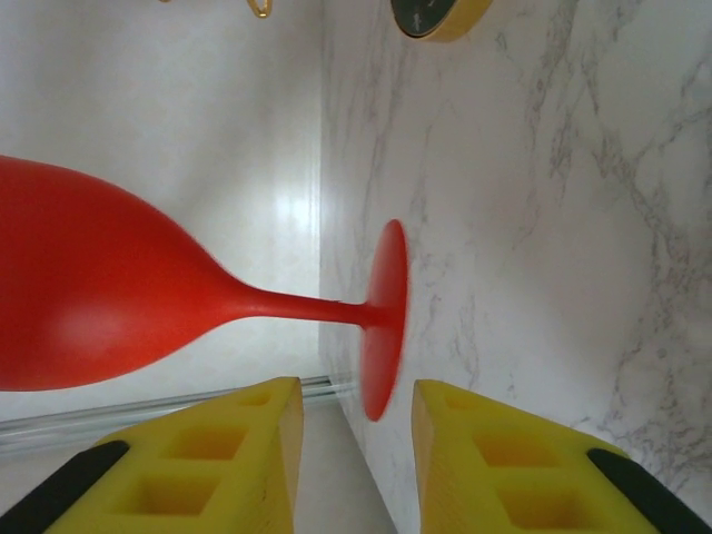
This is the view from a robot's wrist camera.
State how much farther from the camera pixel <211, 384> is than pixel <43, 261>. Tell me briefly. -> 62.4 cm farther.
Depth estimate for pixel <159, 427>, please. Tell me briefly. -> Roughly 6.9 cm from the viewpoint.
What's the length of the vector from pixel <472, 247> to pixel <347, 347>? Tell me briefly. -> roughly 34.7 cm
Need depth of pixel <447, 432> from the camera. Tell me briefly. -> About 6.8 cm.
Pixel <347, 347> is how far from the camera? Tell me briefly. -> Roughly 59.9 cm from the viewpoint.
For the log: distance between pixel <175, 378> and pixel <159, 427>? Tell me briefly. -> Around 72.5 cm.
